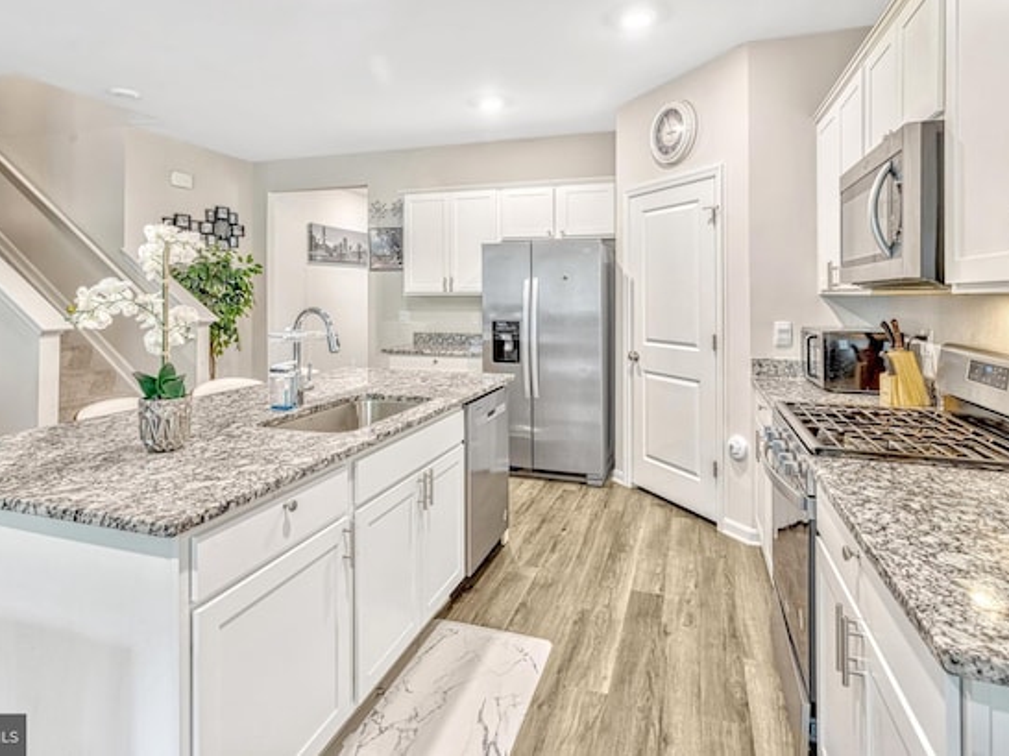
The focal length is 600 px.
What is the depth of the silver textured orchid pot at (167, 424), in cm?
157.8
